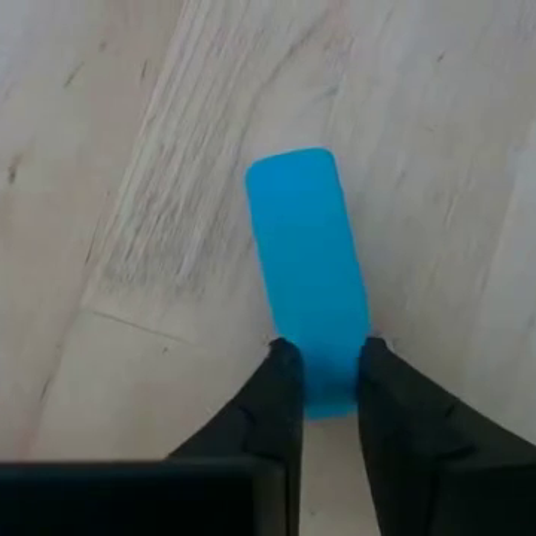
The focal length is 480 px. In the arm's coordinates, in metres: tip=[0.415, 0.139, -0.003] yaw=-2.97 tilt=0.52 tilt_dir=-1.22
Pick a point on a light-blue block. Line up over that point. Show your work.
Light-blue block: pixel (308, 268)
Where the gripper would land: (324, 358)
Offset right in the image ≈ -0.003 m
Offset up in the image ≈ 0.018 m
Image right, in the arm's axes = (cos(yaw), sin(yaw)) = (cos(-2.97), sin(-2.97)) = (-0.985, -0.171)
Image up, in the arm's axes = (-sin(yaw), cos(yaw)) = (0.171, -0.985)
Move = offset right × image right + offset up × image up = -0.003 × (-0.985, -0.171) + 0.018 × (0.171, -0.985) = (0.006, -0.017) m
Goal = tip + move = (0.415, 0.139) + (0.006, -0.017) = (0.421, 0.122) m
Distance to move = √(0.006² + (-0.017)²) = 0.018 m
Lined up before the move (within 0.02 m)? 0.018 < 0.02, so yes
